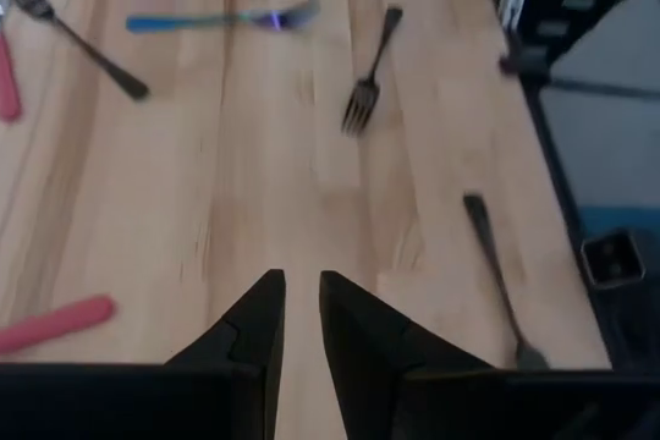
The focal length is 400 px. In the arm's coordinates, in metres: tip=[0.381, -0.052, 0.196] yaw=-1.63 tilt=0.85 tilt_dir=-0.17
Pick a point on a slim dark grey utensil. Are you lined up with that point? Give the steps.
Slim dark grey utensil: pixel (529, 358)
Going straight down, the gripper lands at: (254, 382)
Offset right in the picture ≈ 0.219 m
Offset up in the picture ≈ 0.018 m
Picture right, in the arm's axes = (cos(yaw), sin(yaw)) = (cos(-1.63), sin(-1.63)) = (-0.059, -0.998)
Picture up, in the arm's axes = (-sin(yaw), cos(yaw)) = (0.998, -0.059)
Move = offset right × picture right + offset up × picture up = 0.219 × (-0.059, -0.998) + 0.018 × (0.998, -0.059) = (0.005, -0.220) m
Goal = tip + move = (0.381, -0.052) + (0.005, -0.220) = (0.386, -0.272) m
Length of the move = √(0.005² + (-0.220)²) = 0.220 m
Lined up (within 0.02 m)? 0.220 ≥ 0.02, so no
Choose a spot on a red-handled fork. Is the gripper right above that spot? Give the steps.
Red-handled fork: pixel (5, 77)
Going straight down, the gripper lands at: (254, 382)
Offset right in the picture ≈ -0.236 m
Offset up in the picture ≈ 0.256 m
Picture right, in the arm's axes = (cos(yaw), sin(yaw)) = (cos(-1.63), sin(-1.63)) = (-0.059, -0.998)
Picture up, in the arm's axes = (-sin(yaw), cos(yaw)) = (0.998, -0.059)
Move = offset right × picture right + offset up × picture up = -0.236 × (-0.059, -0.998) + 0.256 × (0.998, -0.059) = (0.269, 0.220) m
Goal = tip + move = (0.381, -0.052) + (0.269, 0.220) = (0.650, 0.168) m
Length of the move = √(0.269² + 0.220²) = 0.348 m
Lined up (within 0.02 m)? 0.348 ≥ 0.02, so no
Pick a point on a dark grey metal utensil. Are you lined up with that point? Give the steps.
Dark grey metal utensil: pixel (136, 89)
Going straight down, the gripper lands at: (254, 382)
Offset right in the picture ≈ -0.119 m
Offset up in the picture ≈ 0.256 m
Picture right, in the arm's axes = (cos(yaw), sin(yaw)) = (cos(-1.63), sin(-1.63)) = (-0.059, -0.998)
Picture up, in the arm's axes = (-sin(yaw), cos(yaw)) = (0.998, -0.059)
Move = offset right × picture right + offset up × picture up = -0.119 × (-0.059, -0.998) + 0.256 × (0.998, -0.059) = (0.263, 0.104) m
Goal = tip + move = (0.381, -0.052) + (0.263, 0.104) = (0.644, 0.052) m
Length of the move = √(0.263² + 0.104²) = 0.283 m
Lined up (within 0.02 m)? 0.283 ≥ 0.02, so no
